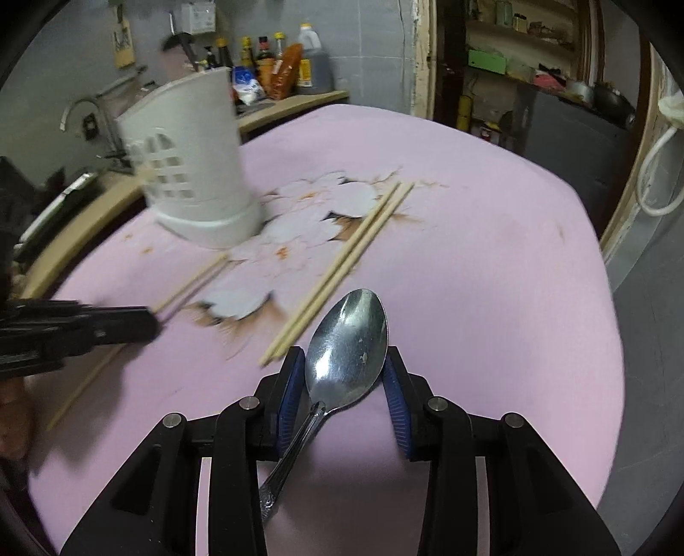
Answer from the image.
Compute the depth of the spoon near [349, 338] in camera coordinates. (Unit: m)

The camera is 0.112m from the spoon near [349, 338].

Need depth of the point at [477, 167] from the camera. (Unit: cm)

Somewhere near 25.5cm.

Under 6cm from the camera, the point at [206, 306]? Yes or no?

no

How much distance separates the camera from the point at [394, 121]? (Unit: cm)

Roughly 35.1cm from the viewpoint.

